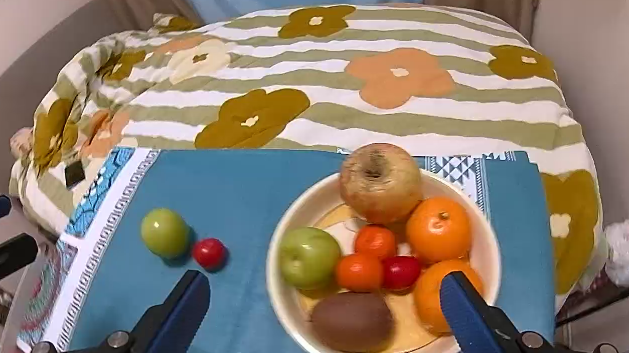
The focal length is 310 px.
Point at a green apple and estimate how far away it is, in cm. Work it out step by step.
Location: (309, 257)
Edges: (310, 227), (310, 292)
Size in the image = 292 - 227 = 65 px
True size ≈ 5.3 cm
Depth = focal length × true size / size in the image = 310 × 5.3 / 65 = 25.3 cm
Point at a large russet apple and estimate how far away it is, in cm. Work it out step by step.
Location: (379, 181)
Edges: (349, 155), (412, 210)
Size in the image = √((412 - 349)² + (210 - 155)²) = 84 px
True size ≈ 7.1 cm
Depth = focal length × true size / size in the image = 310 × 7.1 / 84 = 26.2 cm
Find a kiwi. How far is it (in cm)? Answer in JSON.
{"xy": [351, 322], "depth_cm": 21.1}
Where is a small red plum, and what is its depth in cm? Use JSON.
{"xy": [210, 253], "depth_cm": 28.7}
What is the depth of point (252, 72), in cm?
88.1
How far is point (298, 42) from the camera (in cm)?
93.9
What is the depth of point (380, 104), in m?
0.696
